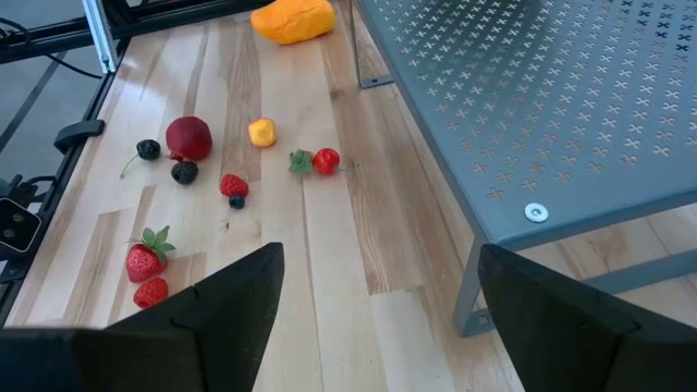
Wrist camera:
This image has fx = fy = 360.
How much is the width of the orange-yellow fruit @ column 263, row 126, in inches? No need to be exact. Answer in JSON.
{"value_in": 1}
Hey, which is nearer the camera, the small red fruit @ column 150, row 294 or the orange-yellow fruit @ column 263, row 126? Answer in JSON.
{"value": "small red fruit"}
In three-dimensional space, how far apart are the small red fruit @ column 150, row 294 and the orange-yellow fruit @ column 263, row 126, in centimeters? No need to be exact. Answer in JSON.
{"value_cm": 19}
